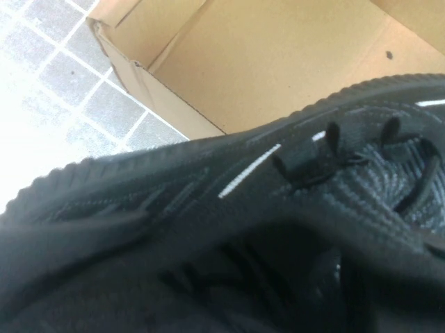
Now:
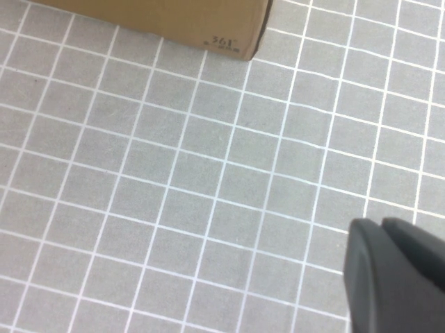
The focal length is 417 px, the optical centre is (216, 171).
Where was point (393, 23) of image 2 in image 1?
out of view
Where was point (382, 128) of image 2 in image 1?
out of view
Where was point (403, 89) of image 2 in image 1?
out of view
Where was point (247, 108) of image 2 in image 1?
out of view
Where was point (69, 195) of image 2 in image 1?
out of view
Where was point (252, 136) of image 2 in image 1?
out of view
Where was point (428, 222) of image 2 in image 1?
out of view
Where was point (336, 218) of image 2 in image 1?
out of view
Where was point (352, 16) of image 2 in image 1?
out of view
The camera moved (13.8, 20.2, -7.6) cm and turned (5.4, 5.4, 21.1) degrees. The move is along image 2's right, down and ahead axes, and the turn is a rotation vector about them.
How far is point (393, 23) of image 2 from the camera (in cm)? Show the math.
In image 1: out of view, so can't triangulate
Depth ≈ 46.7 cm
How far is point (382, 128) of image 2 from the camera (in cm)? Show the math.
In image 1: out of view, so can't triangulate
Depth ≈ 43.5 cm
